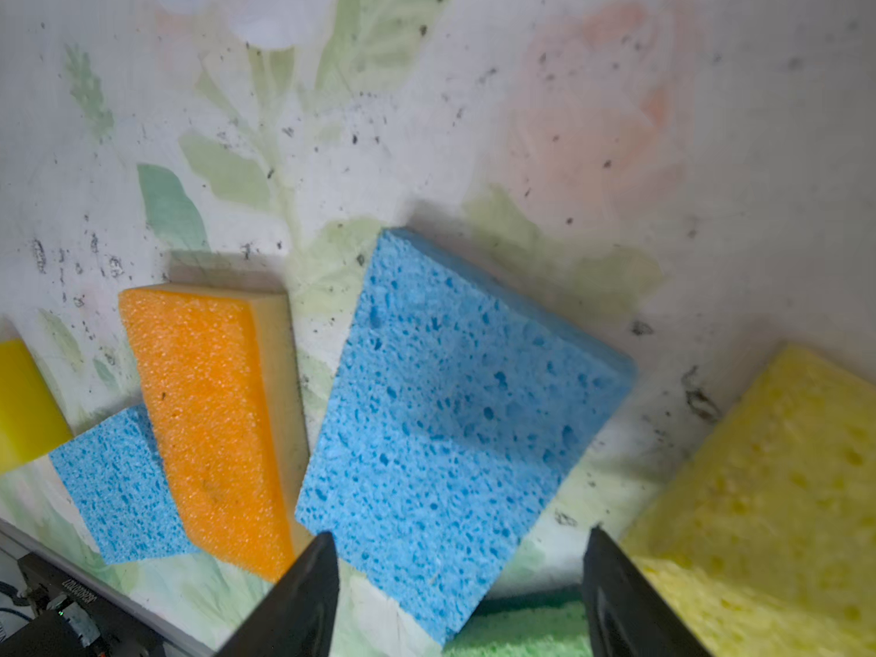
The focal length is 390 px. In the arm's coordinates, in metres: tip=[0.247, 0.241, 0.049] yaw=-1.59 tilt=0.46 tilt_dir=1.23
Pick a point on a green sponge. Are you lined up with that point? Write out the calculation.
Green sponge: pixel (547, 631)
Where the gripper would land: (490, 487)
Gap right in the picture ≈ 0.020 m
Gap up in the picture ≈ -0.043 m
Picture right, in the arm's axes = (cos(yaw), sin(yaw)) = (cos(-1.59), sin(-1.59)) = (-0.019, -1.000)
Picture up, in the arm's axes = (-sin(yaw), cos(yaw)) = (1.000, -0.019)
Move = gap right × picture right + gap up × picture up = 0.020 × (-0.019, -1.000) + (-0.043) × (1.000, -0.019) = (-0.043, -0.019) m
Target = tip + move = (0.247, 0.241) + (-0.043, -0.019) = (0.204, 0.222) m
Distance to move = √((-0.043)² + (-0.019)²) = 0.047 m
Lined up (within 0.02 m)? 0.047 ≥ 0.02, so no
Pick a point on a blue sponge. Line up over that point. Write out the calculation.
Blue sponge: pixel (477, 393)
Where the gripper would land: (490, 487)
Gap right in the picture ≈ -0.005 m
Gap up in the picture ≈ 0.027 m
Picture right, in the arm's axes = (cos(yaw), sin(yaw)) = (cos(-1.59), sin(-1.59)) = (-0.019, -1.000)
Picture up, in the arm's axes = (-sin(yaw), cos(yaw)) = (1.000, -0.019)
Move = gap right × picture right + gap up × picture up = -0.005 × (-0.019, -1.000) + 0.027 × (1.000, -0.019) = (0.027, 0.004) m
Target = tip + move = (0.247, 0.241) + (0.027, 0.004) = (0.274, 0.245) m
Distance to move = √(0.027² + 0.004²) = 0.027 m
Already lined up (within 0.02 m)? 0.027 ≥ 0.02, so no
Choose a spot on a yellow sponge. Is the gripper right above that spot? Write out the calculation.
Yellow sponge: pixel (837, 532)
Where the gripper would land: (490, 487)
Gap right in the picture ≈ 0.075 m
Gap up in the picture ≈ 0.015 m (measured parallel to the ground, though from here the point appears below the landing spot)
Picture right, in the arm's axes = (cos(yaw), sin(yaw)) = (cos(-1.59), sin(-1.59)) = (-0.019, -1.000)
Picture up, in the arm's axes = (-sin(yaw), cos(yaw)) = (1.000, -0.019)
Move = gap right × picture right + gap up × picture up = 0.075 × (-0.019, -1.000) + 0.015 × (1.000, -0.019) = (0.014, -0.075) m
Target = tip + move = (0.247, 0.241) + (0.014, -0.075) = (0.261, 0.166) m
Distance to move = √(0.014² + (-0.075)²) = 0.076 m
Lined up (within 0.02 m)? 0.076 ≥ 0.02, so no
